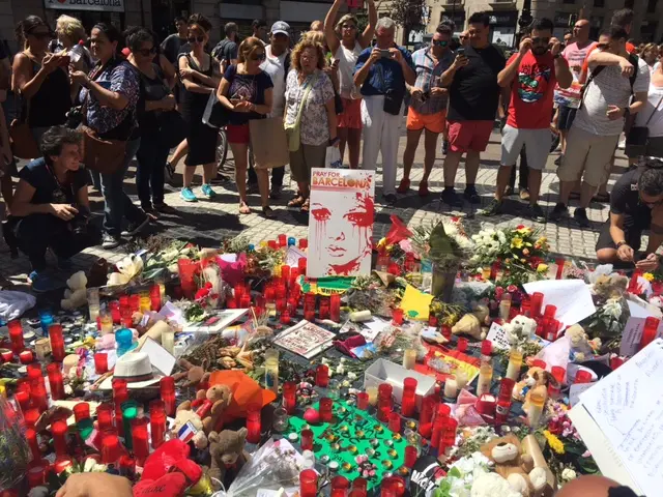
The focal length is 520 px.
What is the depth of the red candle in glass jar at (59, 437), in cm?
240.0
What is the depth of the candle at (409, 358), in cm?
311.7
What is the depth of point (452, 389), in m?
2.955
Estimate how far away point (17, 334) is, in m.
3.244
